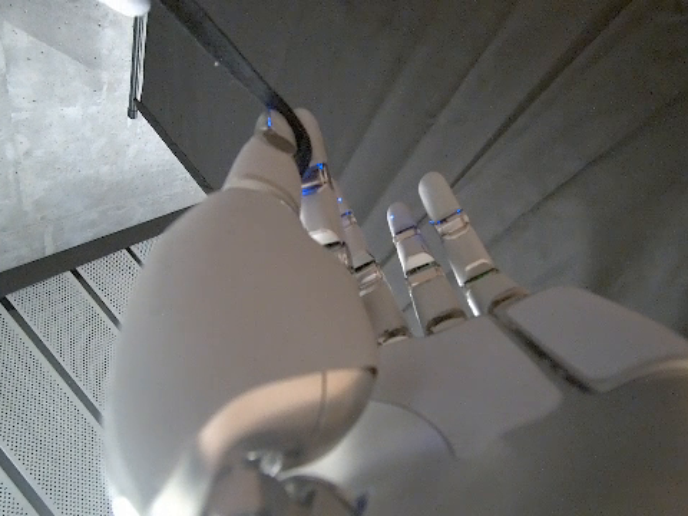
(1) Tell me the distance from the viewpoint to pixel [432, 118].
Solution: Roughly 49.4 cm
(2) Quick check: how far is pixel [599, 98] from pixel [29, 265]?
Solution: Roughly 160.2 cm
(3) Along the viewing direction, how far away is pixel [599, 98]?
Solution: Roughly 39.2 cm
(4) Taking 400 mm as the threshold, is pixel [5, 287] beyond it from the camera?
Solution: Yes
